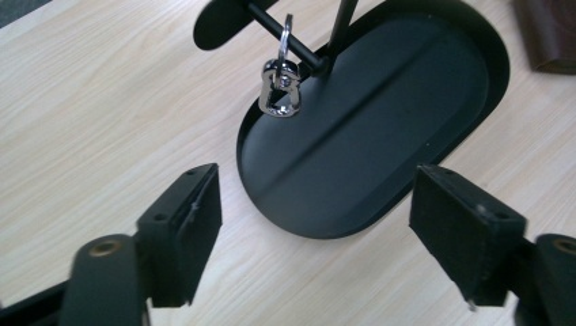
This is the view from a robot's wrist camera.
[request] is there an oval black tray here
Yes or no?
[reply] Yes.
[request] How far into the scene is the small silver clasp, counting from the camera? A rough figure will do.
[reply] 0.14 metres.
